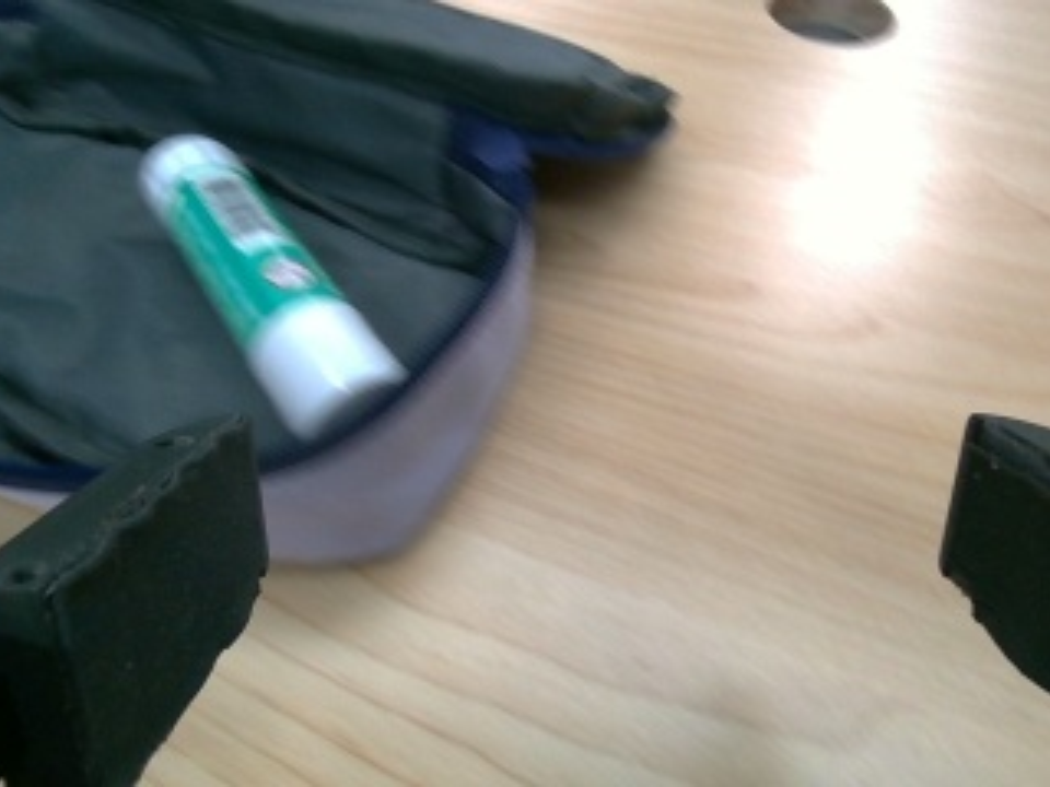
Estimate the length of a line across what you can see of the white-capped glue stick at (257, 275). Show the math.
Actual span: about 2.3 cm
Edge pixels: (214, 305), (301, 247)
Apparent span = sqrt((301 - 214)^2 + (305 - 247)^2) = 105 px
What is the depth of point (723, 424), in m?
0.17
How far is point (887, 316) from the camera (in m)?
0.19
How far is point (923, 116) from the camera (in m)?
0.24
